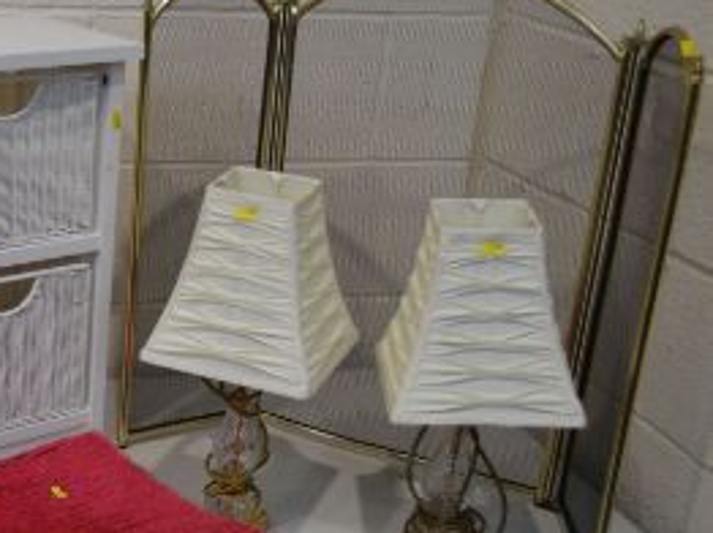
How much is the width of the pleated fabric lampshade seen at <257, 289>? Use meters. Digits only.
=> 0.25
The pleated fabric lampshade seen at <257, 289> — depth? Use meters. Digits only.
=> 2.31
